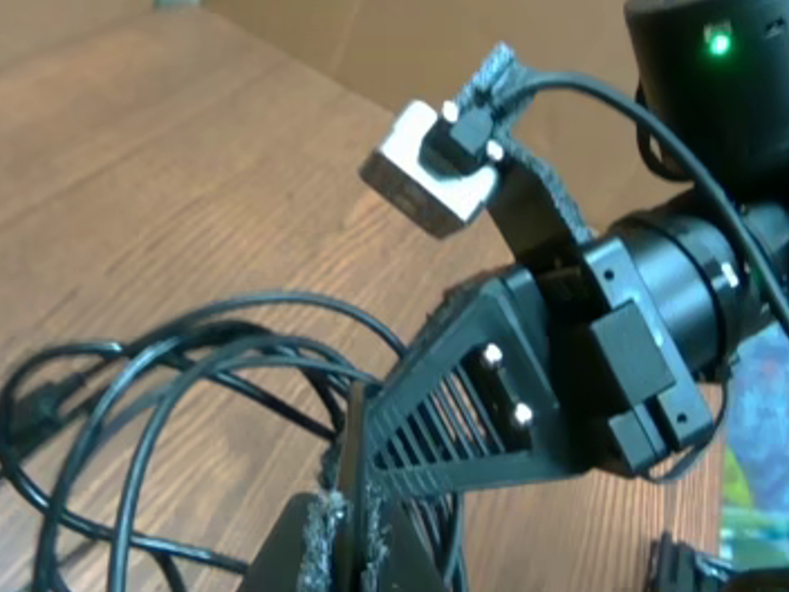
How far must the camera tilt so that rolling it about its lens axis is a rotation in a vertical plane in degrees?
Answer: 40 deg
